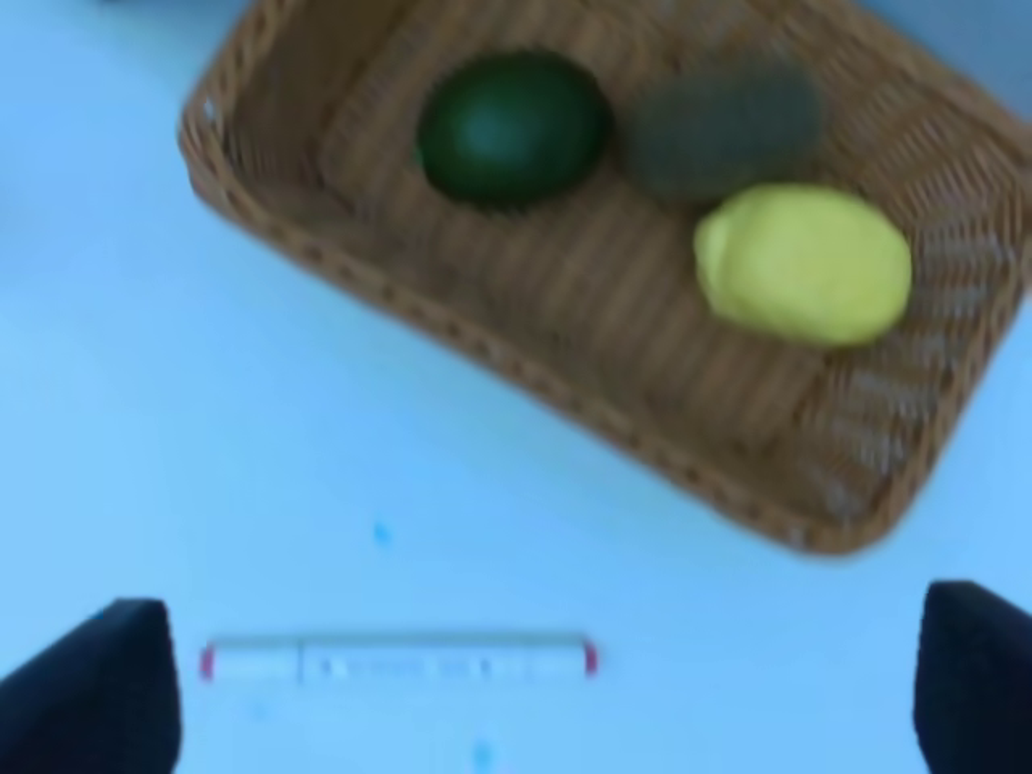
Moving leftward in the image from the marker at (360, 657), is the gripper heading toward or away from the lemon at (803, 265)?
Away from.
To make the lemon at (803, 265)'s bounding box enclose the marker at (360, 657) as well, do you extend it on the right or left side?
Left.
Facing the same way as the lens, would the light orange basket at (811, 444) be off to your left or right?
Right.
